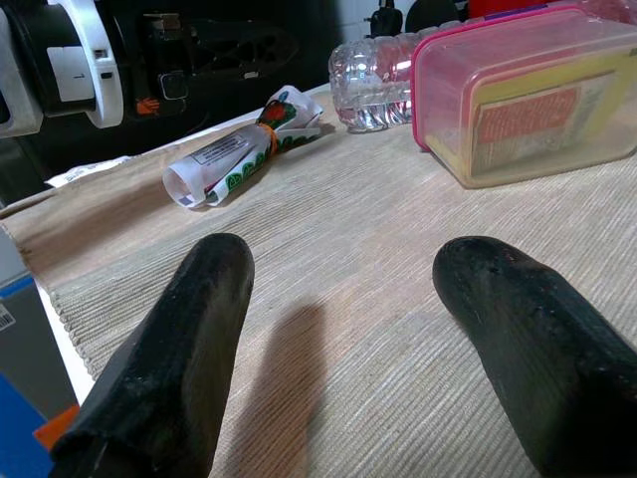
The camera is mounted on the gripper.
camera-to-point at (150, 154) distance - 13.9 inches
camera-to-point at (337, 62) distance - 11.3 inches
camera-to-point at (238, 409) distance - 4.3 inches
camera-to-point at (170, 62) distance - 7.8 inches
